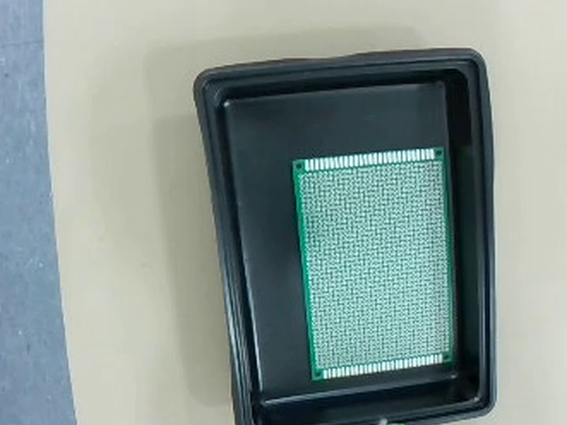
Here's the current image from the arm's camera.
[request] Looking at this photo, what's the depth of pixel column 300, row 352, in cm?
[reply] approximately 32.5 cm
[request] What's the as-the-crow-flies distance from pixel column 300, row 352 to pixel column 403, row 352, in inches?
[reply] approximately 2.3 in
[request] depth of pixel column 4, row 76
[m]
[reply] approximately 1.111 m
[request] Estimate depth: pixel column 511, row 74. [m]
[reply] approximately 0.315 m
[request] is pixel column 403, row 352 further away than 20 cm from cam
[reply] yes
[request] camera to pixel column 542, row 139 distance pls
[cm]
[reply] approximately 32.1 cm
